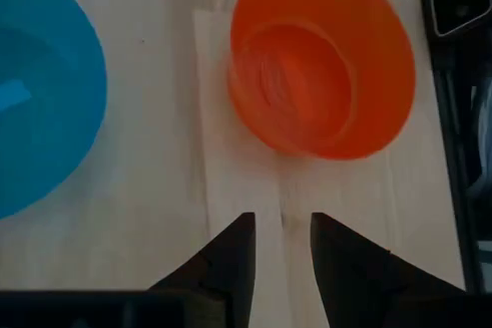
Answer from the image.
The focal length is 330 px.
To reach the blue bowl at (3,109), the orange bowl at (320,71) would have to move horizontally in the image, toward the left.
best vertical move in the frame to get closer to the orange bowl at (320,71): up
